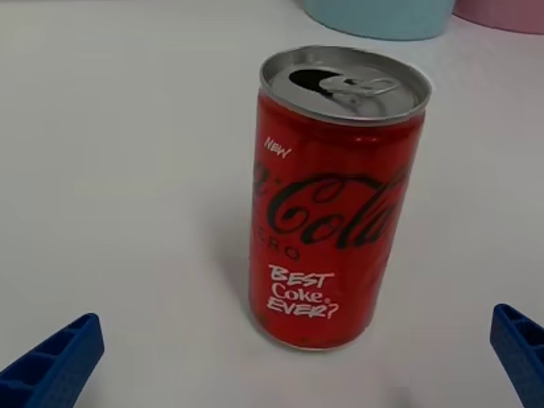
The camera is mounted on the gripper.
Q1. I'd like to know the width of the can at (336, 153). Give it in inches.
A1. Just about 1.9 in.

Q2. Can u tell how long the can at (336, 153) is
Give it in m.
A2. I'd guess 0.108 m.

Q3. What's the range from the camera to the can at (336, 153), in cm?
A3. It's about 14.6 cm away.

